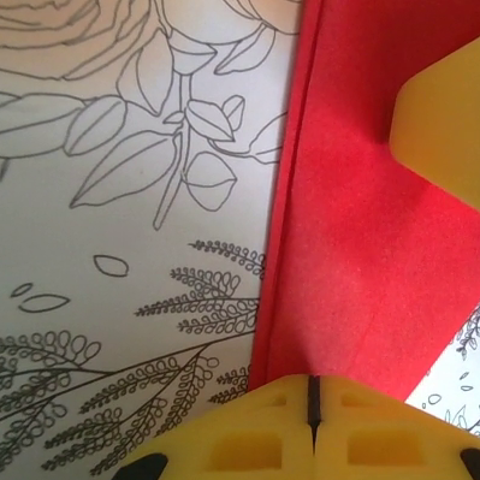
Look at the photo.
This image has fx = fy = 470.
<question>With a tolerance of 1 cm, is the gripper pointed at the red paper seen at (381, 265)?</question>
<answer>no</answer>
<question>Does the TCP fall short of the red paper after 1 cm along its heading?</question>
<answer>yes</answer>
